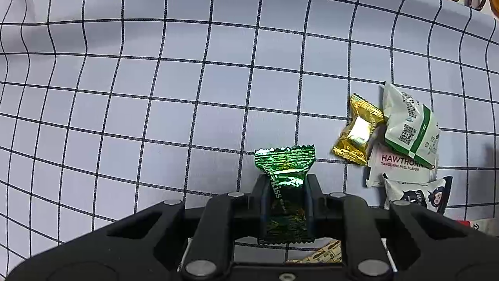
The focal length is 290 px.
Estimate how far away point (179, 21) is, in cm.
23.6
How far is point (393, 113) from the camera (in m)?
0.220
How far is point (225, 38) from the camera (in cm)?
24.3
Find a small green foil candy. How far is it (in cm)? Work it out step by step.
Location: (286, 166)
Edges: (284, 147), (291, 242)
Span in pixels = sqrt((291 - 284)**2 + (242 - 147)**2) = 95 px
Physical span ~ 5.0 cm
Depth = focal length * physical span / span in pixels = 290 * 5.0 / 95 = 15.3 cm
